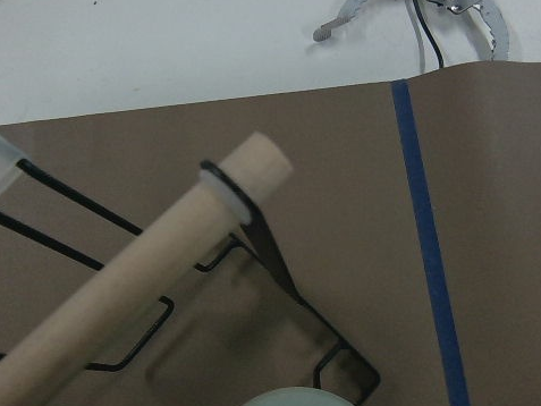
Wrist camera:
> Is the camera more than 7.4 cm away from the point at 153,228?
yep
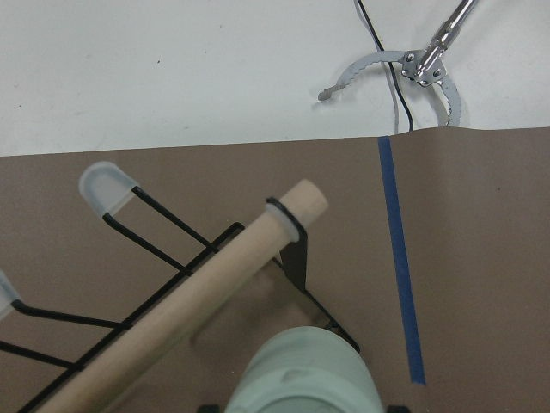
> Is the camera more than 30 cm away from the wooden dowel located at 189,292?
nope
